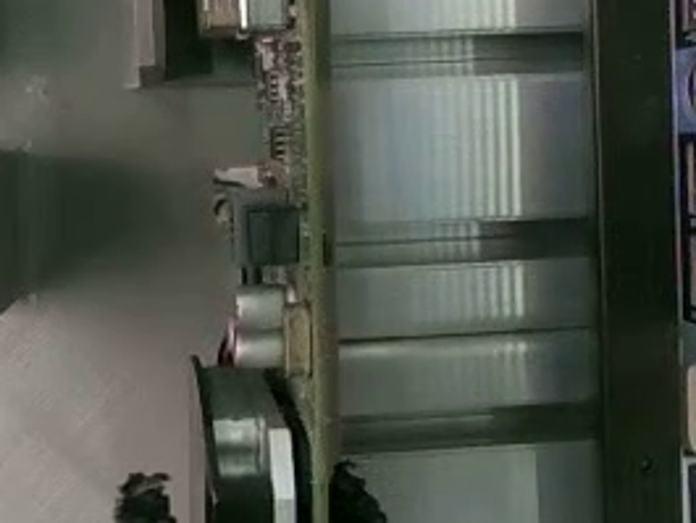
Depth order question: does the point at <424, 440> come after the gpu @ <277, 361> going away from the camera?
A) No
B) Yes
B)
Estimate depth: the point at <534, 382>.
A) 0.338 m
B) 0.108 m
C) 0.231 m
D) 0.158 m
C)
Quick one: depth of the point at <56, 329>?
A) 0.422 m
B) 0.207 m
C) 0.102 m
B)
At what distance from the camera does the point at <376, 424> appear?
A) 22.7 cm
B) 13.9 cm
A)
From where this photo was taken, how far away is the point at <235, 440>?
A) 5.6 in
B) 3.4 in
A)
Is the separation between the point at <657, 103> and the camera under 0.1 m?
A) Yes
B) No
B)
